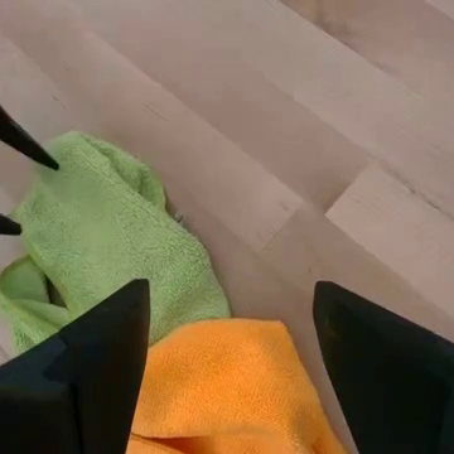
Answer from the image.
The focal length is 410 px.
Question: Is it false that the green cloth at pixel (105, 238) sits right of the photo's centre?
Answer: yes

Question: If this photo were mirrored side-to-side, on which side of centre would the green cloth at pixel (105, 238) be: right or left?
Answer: right

